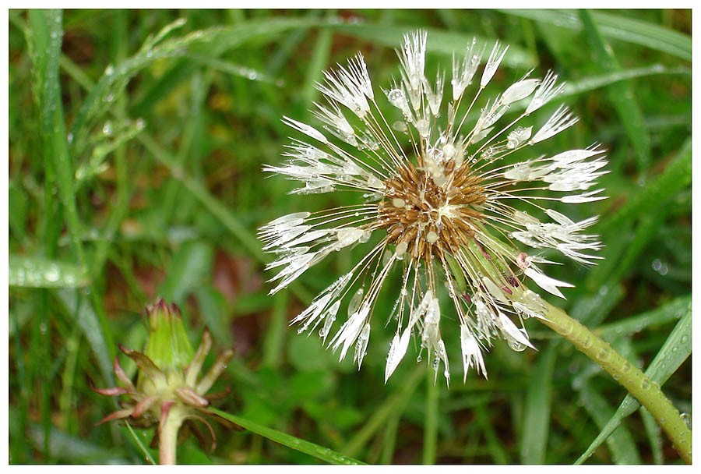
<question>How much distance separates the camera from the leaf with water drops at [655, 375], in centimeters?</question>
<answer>11.6 centimeters.</answer>
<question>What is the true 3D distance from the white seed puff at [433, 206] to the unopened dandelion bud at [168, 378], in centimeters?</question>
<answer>3.8 centimeters.</answer>
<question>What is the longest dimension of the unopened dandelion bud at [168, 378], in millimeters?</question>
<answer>32 millimeters.</answer>
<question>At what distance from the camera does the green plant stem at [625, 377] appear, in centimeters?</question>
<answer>10.7 centimeters.</answer>
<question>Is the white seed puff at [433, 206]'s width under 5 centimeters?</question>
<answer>Yes.</answer>
